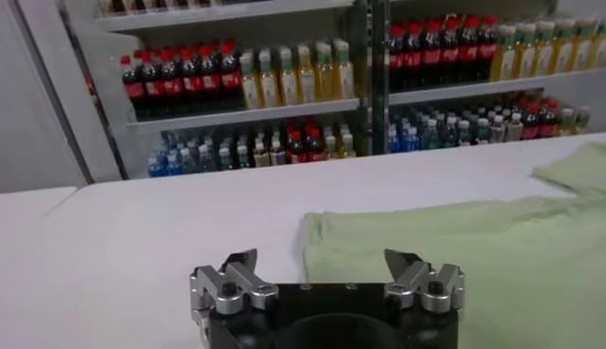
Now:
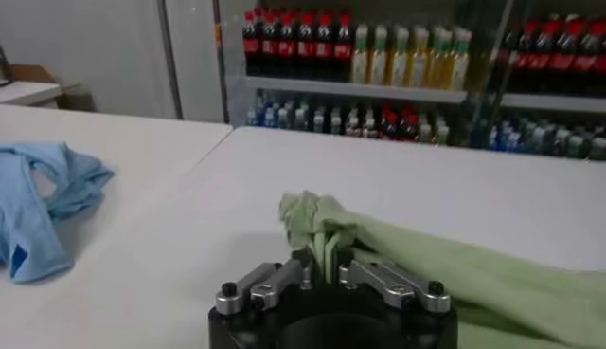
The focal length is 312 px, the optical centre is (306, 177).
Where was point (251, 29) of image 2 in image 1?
[130, 74]
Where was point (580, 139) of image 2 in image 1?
[467, 122]
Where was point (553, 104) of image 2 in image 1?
[436, 95]
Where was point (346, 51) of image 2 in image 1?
[234, 79]
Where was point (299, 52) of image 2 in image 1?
[187, 88]
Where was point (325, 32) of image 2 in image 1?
[208, 64]
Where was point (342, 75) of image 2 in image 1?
[236, 103]
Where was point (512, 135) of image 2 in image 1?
[411, 130]
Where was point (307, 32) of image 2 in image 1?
[190, 67]
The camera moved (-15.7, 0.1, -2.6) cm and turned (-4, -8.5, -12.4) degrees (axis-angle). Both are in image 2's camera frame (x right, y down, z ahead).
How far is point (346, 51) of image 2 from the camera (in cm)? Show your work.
Same point in image 1: (234, 79)
Lens distortion: small
Without the rotation = (234, 79) rotated by (4, 8.5, 12.4) degrees = (305, 48)
Disparity in x = 305 - 346 = -41 px
Pixels from centre = 305 - 306 = -1 px
Depth = (focal length * move right - pixels from centre * move ahead) / disparity = (312 * (-15.7) - (-1) * (-2.6)) / (-41) = (-4898.4 - 2.6) / (-41) = -4901 / (-41) = 119.5 cm
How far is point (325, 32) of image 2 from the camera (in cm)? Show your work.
Same point in image 1: (208, 64)
Lens distortion: small
Without the rotation = (208, 64) rotated by (4, 8.5, 12.4) degrees = (283, 29)
Disparity in x = 283 - 325 = -42 px
Pixels from centre = 283 - 306 = -23 px
Depth = (focal length * move right - pixels from centre * move ahead) / disparity = (312 * (-15.7) - (-23) * (-2.6)) / (-42) = (-4898.4 - 59.8) / (-42) = -4958.2 / (-42) = 118.1 cm
